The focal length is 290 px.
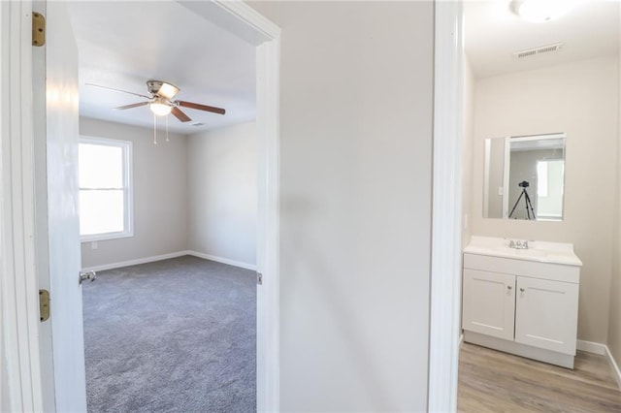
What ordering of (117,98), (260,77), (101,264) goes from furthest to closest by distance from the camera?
1. (101,264)
2. (117,98)
3. (260,77)

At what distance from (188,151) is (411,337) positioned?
6.08 m

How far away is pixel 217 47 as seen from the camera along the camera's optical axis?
2383 mm

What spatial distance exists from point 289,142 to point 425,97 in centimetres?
65

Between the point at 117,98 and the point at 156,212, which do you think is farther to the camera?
the point at 156,212

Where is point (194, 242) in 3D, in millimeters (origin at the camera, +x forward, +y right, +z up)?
(6191, -2490, -782)

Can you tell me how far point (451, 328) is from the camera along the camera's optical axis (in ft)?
3.43

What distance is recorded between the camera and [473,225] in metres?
3.04

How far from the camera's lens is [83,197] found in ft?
15.9

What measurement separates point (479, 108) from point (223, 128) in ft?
14.0

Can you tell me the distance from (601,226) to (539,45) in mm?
1633

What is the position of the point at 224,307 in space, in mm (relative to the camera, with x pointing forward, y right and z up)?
(3500, -1043, -1231)

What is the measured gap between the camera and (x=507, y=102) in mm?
2830

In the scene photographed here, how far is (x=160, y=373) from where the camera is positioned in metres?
2.22

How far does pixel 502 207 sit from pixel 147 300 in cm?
429

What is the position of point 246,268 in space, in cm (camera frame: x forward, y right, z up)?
(530, -117, -113)

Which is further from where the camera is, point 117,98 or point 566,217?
point 117,98

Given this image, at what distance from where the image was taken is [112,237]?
5.10 meters

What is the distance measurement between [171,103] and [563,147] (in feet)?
12.8

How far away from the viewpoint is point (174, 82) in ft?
10.3

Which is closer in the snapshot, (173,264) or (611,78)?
(611,78)

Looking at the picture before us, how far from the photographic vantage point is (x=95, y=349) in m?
2.55

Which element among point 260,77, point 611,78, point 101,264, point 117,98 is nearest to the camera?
point 260,77
